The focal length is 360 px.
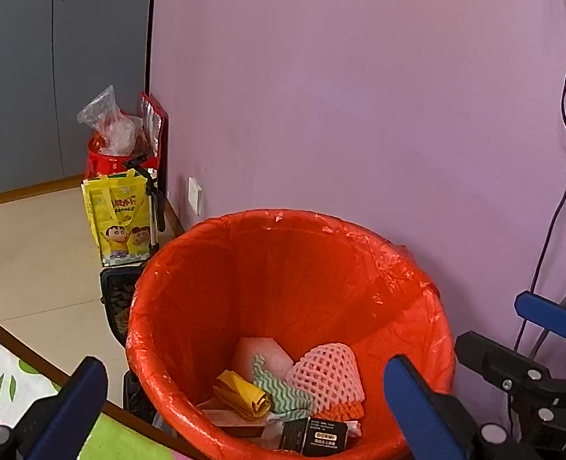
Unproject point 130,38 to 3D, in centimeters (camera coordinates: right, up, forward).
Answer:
(-59.7, 80.6, 123.5)

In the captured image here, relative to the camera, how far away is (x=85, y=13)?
106.4cm

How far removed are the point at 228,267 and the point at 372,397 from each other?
21.0 cm

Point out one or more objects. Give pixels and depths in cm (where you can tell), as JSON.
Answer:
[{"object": "green-white cloth", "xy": [277, 393], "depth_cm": 34.4}, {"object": "pink foam net", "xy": [327, 376]}, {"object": "black box", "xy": [315, 434], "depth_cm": 26.6}, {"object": "red liner", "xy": [370, 276], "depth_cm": 35.7}, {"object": "grey wardrobe", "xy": [14, 24], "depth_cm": 91.5}, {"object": "yellow wrapper", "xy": [242, 396], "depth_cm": 31.8}]

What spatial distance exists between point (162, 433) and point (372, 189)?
1.172 ft

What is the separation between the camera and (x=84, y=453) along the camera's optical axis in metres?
0.17

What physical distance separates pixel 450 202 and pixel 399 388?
0.943 ft

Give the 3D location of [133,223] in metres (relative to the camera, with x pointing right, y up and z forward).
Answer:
(-0.463, 0.025, 1.055)

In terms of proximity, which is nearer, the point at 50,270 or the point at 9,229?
the point at 50,270

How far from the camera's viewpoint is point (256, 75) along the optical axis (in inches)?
24.90

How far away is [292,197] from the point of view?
602 mm

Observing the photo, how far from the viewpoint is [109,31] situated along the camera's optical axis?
1168 mm

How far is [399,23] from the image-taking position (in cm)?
34.2

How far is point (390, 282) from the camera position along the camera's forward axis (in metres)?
0.34

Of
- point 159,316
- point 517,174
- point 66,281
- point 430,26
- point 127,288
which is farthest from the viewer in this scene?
point 66,281

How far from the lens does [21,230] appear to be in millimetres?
1173

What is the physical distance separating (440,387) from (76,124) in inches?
62.03
